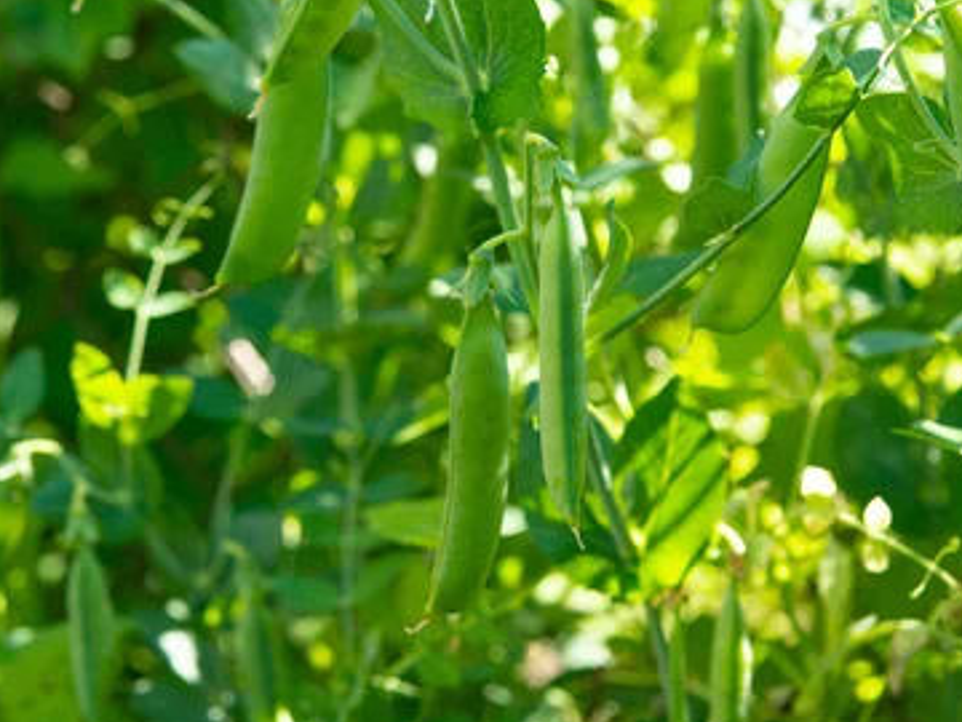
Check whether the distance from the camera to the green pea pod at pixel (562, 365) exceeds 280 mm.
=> Yes
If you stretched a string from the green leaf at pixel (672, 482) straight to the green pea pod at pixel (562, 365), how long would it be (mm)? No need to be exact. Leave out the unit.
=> 145
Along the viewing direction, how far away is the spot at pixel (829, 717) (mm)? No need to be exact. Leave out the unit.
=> 923
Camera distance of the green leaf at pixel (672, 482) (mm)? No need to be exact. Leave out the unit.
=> 819
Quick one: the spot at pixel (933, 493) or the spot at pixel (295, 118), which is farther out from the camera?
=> spot at pixel (933, 493)
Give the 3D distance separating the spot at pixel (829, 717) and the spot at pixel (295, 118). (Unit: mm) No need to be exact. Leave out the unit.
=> 284
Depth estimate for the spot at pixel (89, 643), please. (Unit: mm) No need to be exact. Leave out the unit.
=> 925
